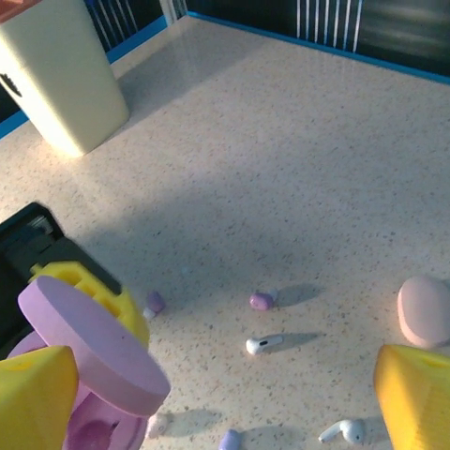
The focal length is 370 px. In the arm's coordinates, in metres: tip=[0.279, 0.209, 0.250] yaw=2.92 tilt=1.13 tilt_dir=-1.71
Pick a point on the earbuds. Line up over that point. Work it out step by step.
Earbuds: pixel (262, 301)
Where the gripper would land: below the image
Offset right in the image ≈ -0.004 m
Offset up in the image ≈ 0.129 m
Image right, in the arm's axes = (cos(yaw), sin(yaw)) = (cos(2.92), sin(2.92)) = (-0.976, 0.220)
Image up, in the arm's axes = (-sin(yaw), cos(yaw)) = (-0.220, -0.976)
Move = offset right × image right + offset up × image up = -0.004 × (-0.976, 0.220) + 0.129 × (-0.220, -0.976) = (-0.024, -0.127) m
New position = tip + move = (0.279, 0.209) + (-0.024, -0.127) = (0.255, 0.082) m
Distance to move = √((-0.024)² + (-0.127)²) = 0.129 m
Lined up before the move (within 0.02 m)? 0.129 ≥ 0.02, so no
